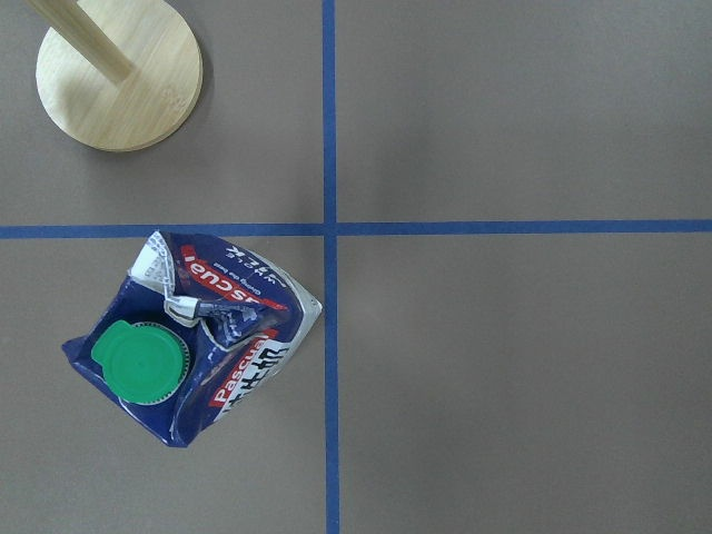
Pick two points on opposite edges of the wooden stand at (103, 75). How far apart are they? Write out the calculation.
Actual size ~ 12.9 cm
Edges: (37, 75), (201, 75)
Apparent size = 201 - 37 = 164 px
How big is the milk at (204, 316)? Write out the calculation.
Actual size ~ 10.4 cm
Edges: (127, 412), (255, 254)
Apparent size = sqrt((255 - 127)**2 + (412 - 254)**2) = 203 px
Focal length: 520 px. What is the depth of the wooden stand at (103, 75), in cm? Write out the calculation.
Depth = focal length * actual size / apparent size = 520 * 12.9 / 164 = 40.9 cm
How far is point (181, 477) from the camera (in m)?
0.40
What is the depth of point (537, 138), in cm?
41.5
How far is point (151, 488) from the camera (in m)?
0.40
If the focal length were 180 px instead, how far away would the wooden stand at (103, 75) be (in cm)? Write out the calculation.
Depth = focal length * actual size / apparent size = 180 * 12.9 / 164 = 14.2 cm
